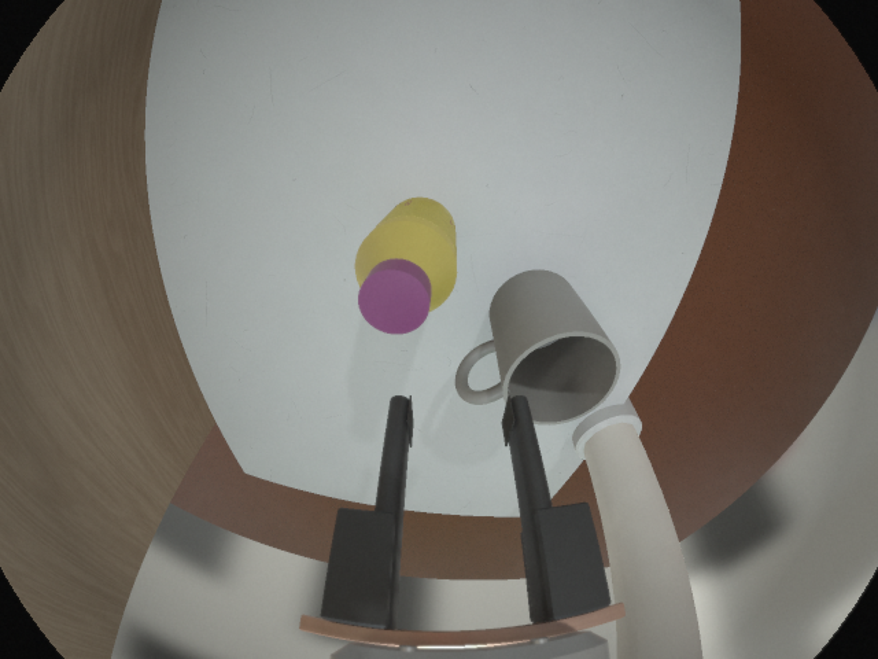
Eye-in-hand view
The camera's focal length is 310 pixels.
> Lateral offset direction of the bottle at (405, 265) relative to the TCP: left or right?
left
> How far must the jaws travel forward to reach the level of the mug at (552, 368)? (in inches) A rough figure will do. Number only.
3
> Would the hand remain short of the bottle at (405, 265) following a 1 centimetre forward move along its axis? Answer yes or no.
yes
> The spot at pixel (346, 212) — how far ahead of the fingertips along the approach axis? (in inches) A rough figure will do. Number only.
5
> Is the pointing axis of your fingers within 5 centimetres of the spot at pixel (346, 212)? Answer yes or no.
no
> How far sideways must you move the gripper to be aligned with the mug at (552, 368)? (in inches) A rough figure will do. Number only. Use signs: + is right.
3
